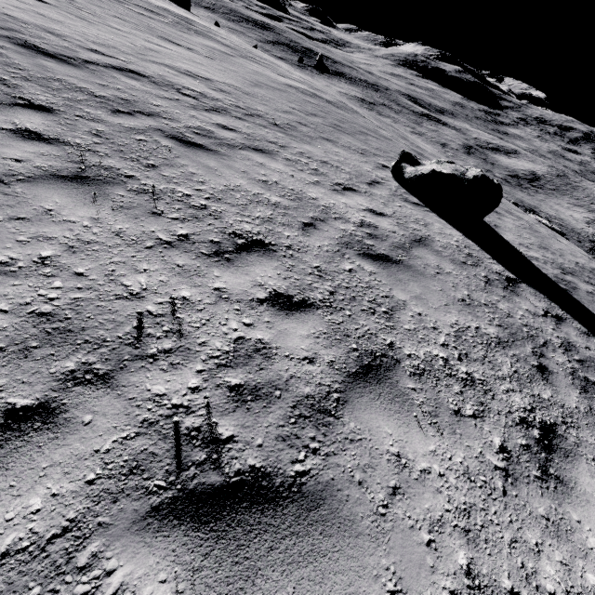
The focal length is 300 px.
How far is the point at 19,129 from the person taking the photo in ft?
13.0

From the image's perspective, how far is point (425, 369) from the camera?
11.2 feet

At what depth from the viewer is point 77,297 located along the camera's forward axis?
2463 mm

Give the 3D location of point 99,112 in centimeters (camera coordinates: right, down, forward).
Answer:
(-345, -324, 519)

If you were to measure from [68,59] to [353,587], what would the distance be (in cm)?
990

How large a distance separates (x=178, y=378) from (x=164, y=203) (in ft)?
8.58

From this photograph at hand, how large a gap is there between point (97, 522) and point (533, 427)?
4.15 m

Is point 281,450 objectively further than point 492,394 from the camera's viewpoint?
No

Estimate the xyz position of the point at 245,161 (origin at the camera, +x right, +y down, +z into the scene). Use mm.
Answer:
(-1041, -2749, 6004)

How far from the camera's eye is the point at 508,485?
2.67 m

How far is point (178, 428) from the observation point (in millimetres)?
2039

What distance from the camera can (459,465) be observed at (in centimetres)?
264

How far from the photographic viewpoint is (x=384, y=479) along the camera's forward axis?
230 cm

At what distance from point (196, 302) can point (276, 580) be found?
214 cm

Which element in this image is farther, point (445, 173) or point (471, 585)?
point (445, 173)

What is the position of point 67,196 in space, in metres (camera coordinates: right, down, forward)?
(-2.58, -1.13, 3.34)

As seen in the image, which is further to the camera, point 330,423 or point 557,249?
point 557,249

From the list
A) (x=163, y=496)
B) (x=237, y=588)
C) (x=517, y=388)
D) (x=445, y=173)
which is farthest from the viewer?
(x=445, y=173)

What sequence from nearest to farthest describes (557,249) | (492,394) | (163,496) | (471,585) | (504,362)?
1. (163,496)
2. (471,585)
3. (492,394)
4. (504,362)
5. (557,249)

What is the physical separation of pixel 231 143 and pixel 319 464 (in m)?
6.45

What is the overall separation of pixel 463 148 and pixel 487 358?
89.7 metres

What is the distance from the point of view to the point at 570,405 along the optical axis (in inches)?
156

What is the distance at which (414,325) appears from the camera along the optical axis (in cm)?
396
